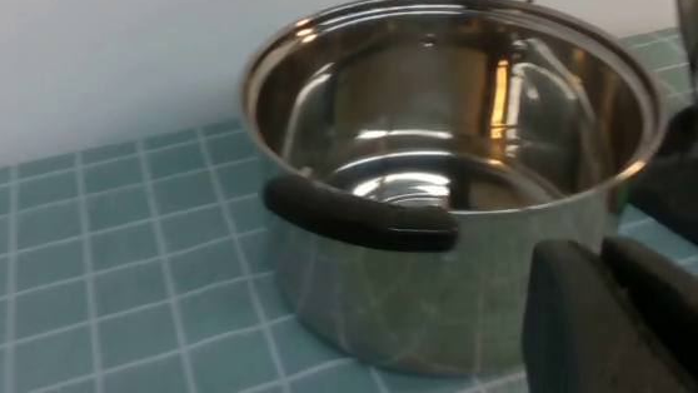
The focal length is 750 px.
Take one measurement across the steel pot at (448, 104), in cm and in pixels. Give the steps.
Real size ≈ 26.0 cm
Opposite edges: (325, 339), (511, 1)
Apparent size = sqrt((511 - 325)^2 + (339 - 1)^2) = 386 px
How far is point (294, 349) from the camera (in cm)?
45.1
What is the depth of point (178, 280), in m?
0.507
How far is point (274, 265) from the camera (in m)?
0.488
